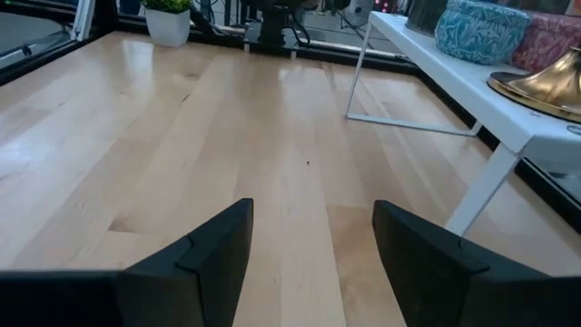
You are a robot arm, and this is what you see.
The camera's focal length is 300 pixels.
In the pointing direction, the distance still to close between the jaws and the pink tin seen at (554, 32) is 143 mm.
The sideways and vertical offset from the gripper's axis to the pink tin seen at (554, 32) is 186 mm to the right and 70 mm up.
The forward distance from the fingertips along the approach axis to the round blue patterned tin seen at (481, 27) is 141 mm.
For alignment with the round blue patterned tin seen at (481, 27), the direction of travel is right.
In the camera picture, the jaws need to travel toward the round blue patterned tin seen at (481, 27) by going up.
